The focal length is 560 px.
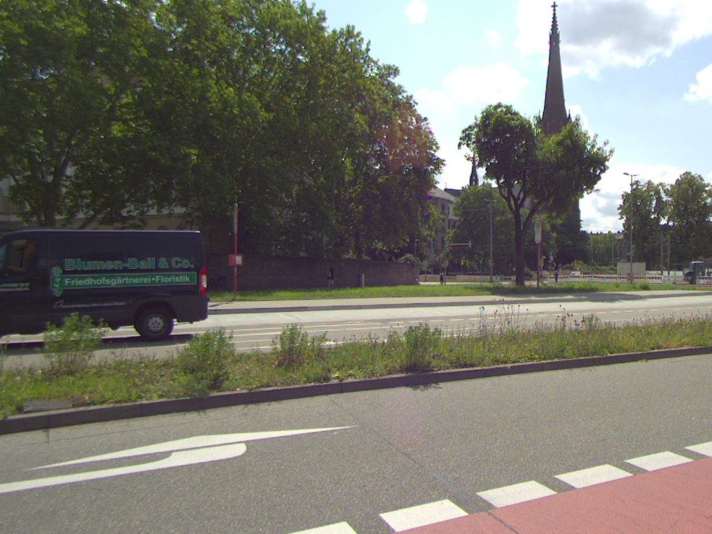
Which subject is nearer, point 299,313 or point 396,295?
point 299,313

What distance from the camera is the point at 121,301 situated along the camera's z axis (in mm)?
11745

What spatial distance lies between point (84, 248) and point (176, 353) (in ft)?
18.1

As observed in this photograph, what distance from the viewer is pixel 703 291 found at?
28.0 metres

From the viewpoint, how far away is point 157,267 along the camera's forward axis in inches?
473

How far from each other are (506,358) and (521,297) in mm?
17219

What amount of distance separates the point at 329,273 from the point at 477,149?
547 inches

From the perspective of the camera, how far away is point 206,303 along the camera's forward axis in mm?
12347

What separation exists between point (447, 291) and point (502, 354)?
18261mm

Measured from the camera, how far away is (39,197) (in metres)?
31.2

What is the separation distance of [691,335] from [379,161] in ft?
127

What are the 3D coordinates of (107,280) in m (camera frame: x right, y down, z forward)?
(-4.76, 0.25, 11.66)

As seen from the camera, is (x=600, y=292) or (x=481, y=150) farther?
(x=481, y=150)

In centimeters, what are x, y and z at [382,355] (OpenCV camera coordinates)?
(38, 115, 763)

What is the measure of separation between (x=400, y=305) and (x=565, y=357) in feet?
42.0

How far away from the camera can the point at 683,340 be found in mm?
9071

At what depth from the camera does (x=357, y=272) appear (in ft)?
160

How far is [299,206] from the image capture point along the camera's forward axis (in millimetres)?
48127

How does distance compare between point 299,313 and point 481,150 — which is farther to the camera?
point 481,150

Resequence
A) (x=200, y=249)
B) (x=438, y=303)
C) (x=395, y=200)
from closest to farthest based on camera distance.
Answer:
(x=200, y=249)
(x=438, y=303)
(x=395, y=200)

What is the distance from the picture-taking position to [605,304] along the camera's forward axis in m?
21.0

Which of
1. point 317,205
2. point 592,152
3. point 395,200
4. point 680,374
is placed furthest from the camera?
point 395,200

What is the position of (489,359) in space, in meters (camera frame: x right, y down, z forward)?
(1.85, 1.22, 7.63)
